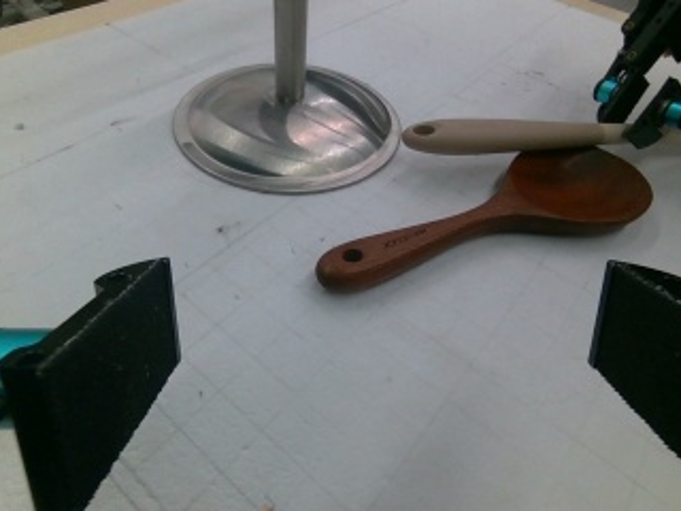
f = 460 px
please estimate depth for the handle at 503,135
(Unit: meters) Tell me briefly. The handle at 503,135 is at a depth of 0.273 meters.
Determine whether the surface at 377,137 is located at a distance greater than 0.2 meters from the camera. Yes
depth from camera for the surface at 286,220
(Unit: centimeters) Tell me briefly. The depth of the surface at 286,220 is 24.7 centimeters.
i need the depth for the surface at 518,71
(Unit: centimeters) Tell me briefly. In this image, the depth of the surface at 518,71 is roughly 39.0 centimeters.
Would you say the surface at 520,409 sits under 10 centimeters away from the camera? No
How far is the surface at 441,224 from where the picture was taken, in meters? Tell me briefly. The surface at 441,224 has a depth from the camera of 0.236 meters.
